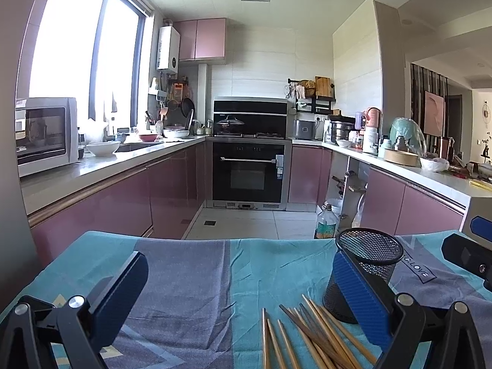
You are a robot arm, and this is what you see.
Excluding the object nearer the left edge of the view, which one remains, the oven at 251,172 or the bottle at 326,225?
The bottle
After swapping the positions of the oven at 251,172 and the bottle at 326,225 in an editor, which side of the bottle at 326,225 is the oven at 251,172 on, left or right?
Right
